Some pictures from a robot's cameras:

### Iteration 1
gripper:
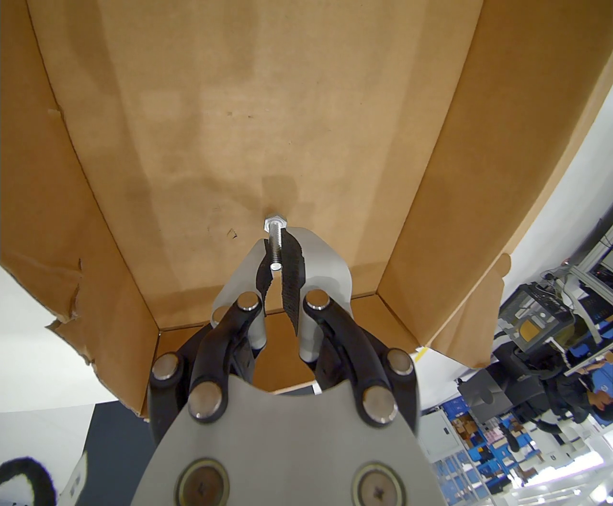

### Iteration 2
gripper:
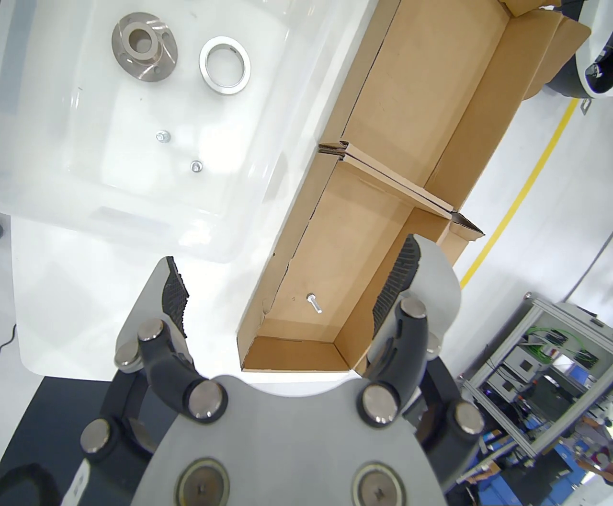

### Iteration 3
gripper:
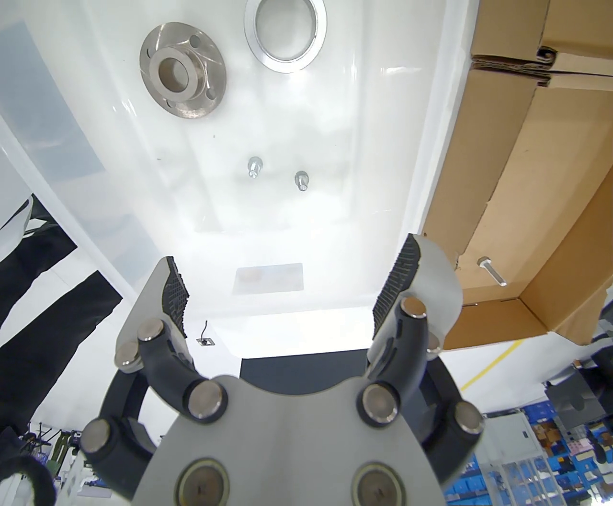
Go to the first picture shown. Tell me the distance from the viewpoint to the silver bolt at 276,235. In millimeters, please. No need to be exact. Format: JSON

{"result_mm": 129}

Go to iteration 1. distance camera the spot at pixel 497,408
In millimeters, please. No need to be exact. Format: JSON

{"result_mm": 2876}

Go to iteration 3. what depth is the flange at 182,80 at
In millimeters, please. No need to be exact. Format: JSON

{"result_mm": 145}

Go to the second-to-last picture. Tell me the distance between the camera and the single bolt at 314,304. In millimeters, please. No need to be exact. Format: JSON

{"result_mm": 397}

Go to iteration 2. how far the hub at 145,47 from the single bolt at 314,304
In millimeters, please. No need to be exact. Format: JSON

{"result_mm": 381}

